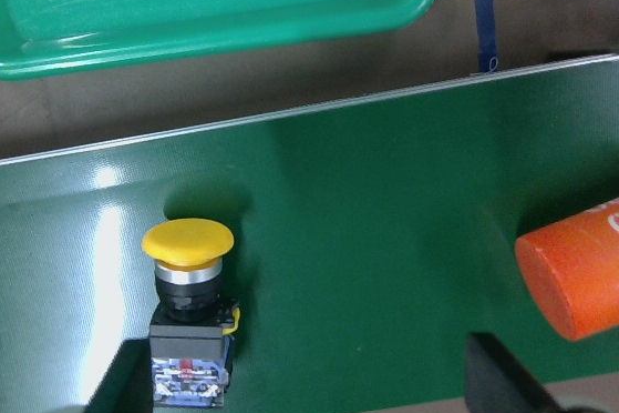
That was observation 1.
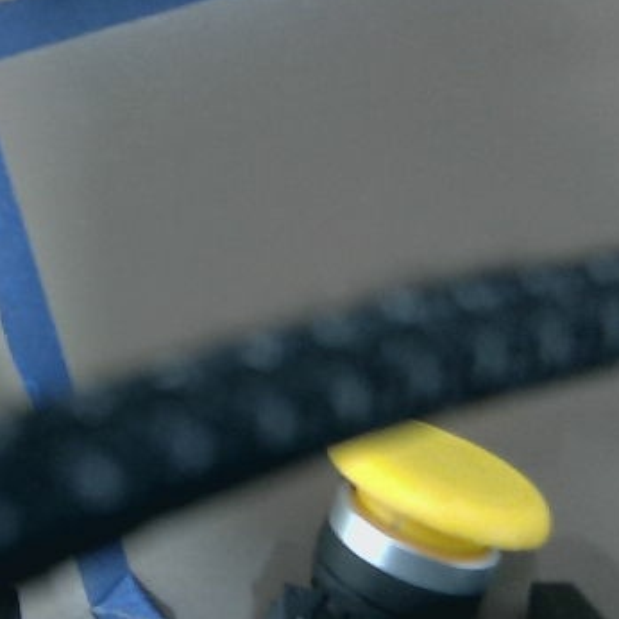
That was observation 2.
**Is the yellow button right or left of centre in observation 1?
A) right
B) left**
B

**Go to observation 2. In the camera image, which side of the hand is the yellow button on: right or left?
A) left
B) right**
B

